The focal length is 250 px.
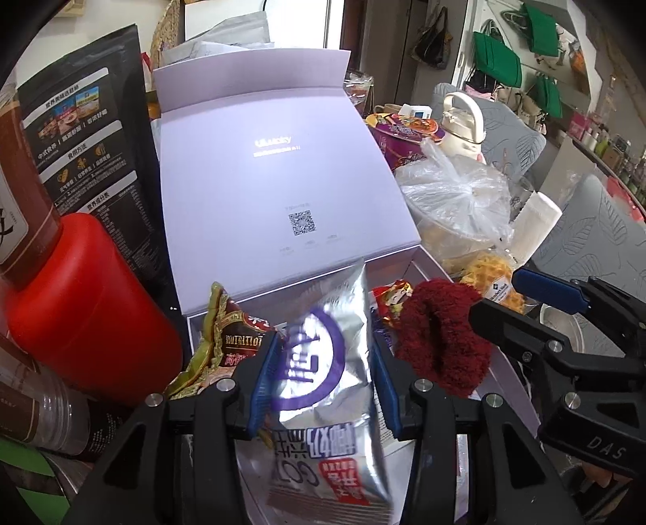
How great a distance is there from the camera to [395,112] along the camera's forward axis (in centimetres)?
52.7

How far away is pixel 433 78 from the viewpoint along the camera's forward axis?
4.574 feet

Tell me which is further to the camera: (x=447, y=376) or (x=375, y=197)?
(x=375, y=197)

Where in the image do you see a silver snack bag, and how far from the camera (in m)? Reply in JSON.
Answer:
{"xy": [319, 363], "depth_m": 0.087}

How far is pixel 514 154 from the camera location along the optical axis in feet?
1.323

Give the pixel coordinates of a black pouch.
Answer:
[89, 141]

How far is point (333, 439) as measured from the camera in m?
0.069

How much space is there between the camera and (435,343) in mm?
163

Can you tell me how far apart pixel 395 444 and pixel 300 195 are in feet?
0.739

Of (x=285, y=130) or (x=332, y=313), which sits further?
(x=285, y=130)

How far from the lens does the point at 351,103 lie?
9.69 inches

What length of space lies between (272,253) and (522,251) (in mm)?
327

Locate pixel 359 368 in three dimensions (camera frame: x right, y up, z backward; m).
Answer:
(0.014, -0.035, -0.087)

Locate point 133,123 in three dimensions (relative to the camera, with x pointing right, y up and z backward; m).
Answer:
(-0.152, 0.121, -0.129)

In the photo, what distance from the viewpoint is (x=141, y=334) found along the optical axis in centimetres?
13.2

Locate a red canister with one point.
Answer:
(80, 303)

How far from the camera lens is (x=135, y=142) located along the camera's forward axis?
140 mm

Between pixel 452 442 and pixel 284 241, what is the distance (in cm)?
17.3

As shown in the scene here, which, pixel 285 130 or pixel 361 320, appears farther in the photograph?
pixel 285 130

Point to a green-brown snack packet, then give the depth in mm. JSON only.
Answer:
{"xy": [226, 339], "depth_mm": 139}

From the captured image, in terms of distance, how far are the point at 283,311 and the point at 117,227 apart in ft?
0.553
